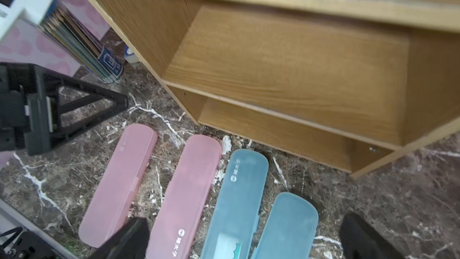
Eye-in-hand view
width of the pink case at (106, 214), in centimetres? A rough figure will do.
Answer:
8 centimetres or so.
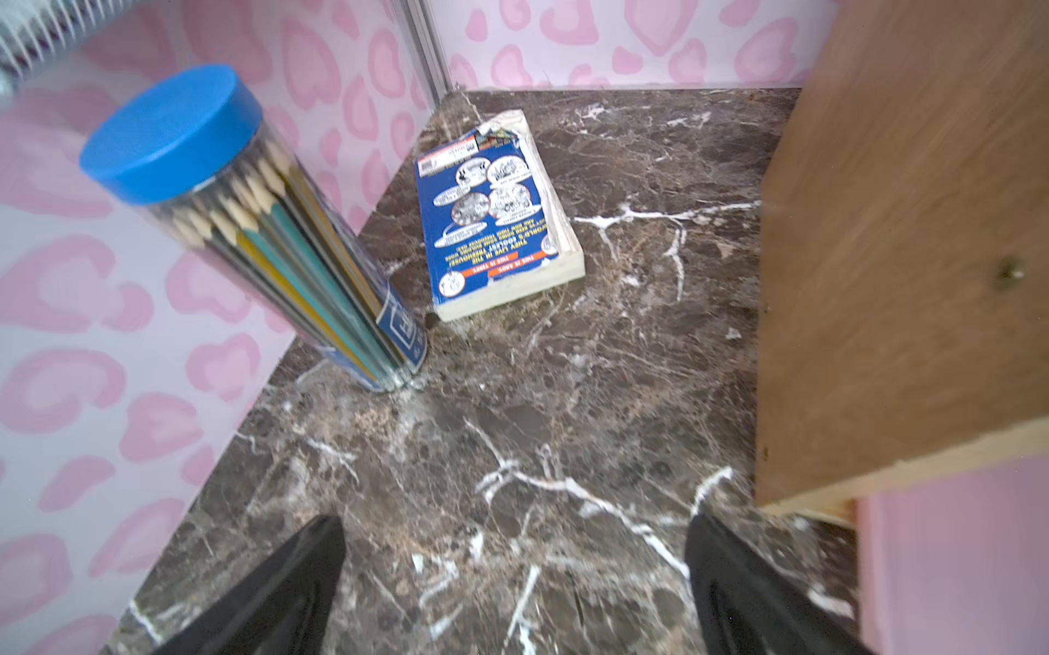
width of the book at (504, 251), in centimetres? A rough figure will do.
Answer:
13 centimetres or so.
